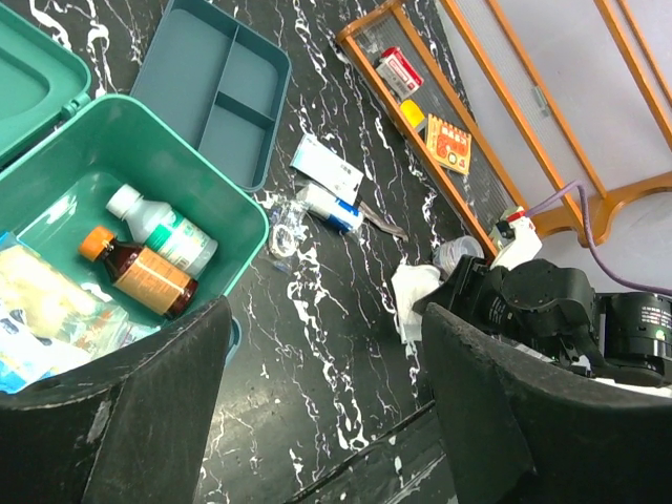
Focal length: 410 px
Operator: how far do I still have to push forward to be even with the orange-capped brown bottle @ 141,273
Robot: 12.8 centimeters
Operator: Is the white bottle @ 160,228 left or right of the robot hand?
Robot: left
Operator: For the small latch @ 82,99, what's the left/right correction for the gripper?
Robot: 16.5 centimeters left
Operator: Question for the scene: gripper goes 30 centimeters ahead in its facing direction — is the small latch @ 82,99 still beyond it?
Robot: no
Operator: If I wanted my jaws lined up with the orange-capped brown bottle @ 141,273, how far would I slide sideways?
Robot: 15.8 centimeters left
